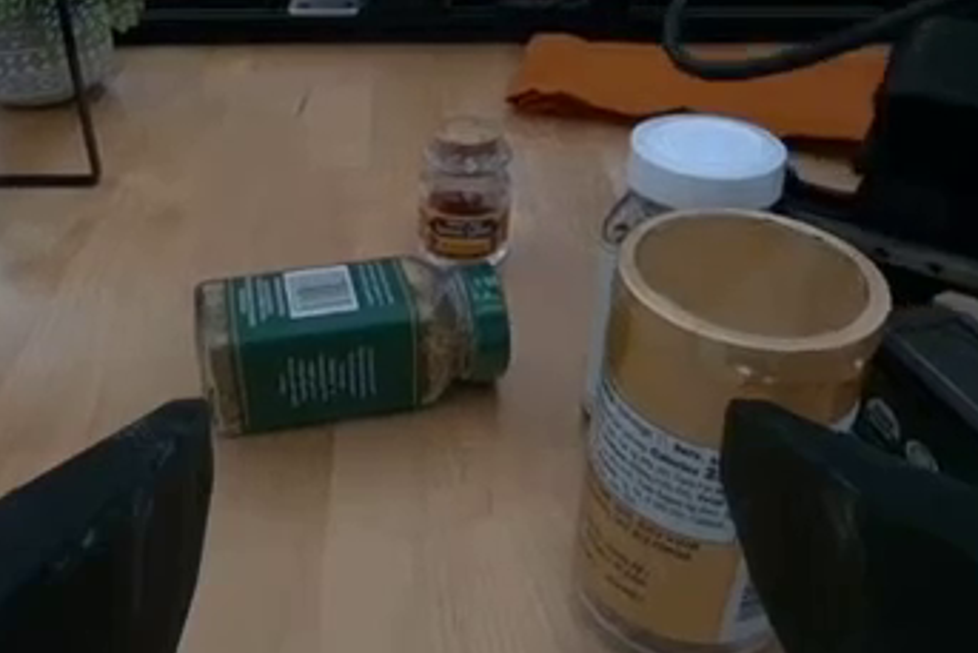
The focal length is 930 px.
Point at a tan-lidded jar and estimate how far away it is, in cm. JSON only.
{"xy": [745, 300], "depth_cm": 22.6}
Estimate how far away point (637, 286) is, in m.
0.20
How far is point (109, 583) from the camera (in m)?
0.08
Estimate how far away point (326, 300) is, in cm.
31.8
